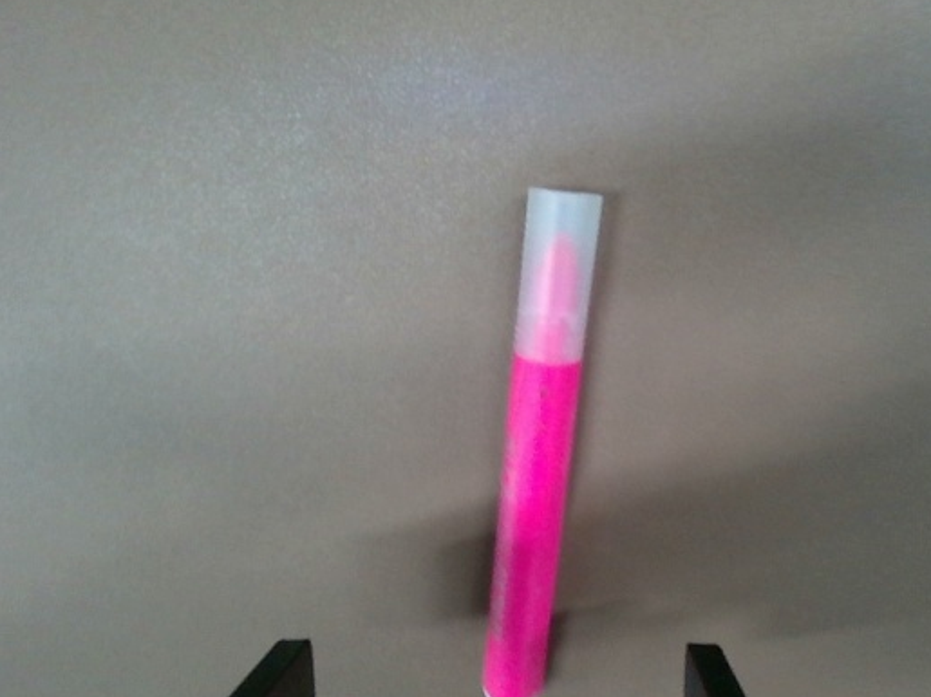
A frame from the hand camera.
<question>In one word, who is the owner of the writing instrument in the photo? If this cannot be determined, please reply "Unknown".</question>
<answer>Unknown</answer>
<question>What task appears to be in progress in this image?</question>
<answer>The gripper appears to be positioned to pick up the item lying on the surface.</answer>
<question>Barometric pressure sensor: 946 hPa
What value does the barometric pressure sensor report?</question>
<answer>946 hPa</answer>
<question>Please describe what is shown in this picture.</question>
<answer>A bright pink marker or highlighter with a translucent cap lies on a plain greyish surface, with two dark gripper tips visible at the bottom edge.</answer>
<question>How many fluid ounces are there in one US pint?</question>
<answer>There are 16 US fluid ounces in one US pint.</answer>
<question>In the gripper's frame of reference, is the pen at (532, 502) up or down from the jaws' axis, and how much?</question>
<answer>up 1.5 inches</answer>
